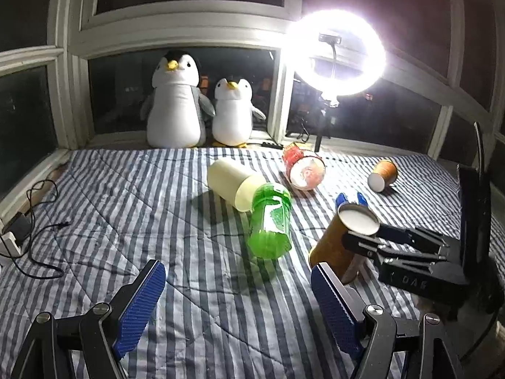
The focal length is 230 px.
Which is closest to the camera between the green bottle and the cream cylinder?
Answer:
the green bottle
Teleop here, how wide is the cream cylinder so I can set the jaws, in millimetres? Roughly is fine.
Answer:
70mm
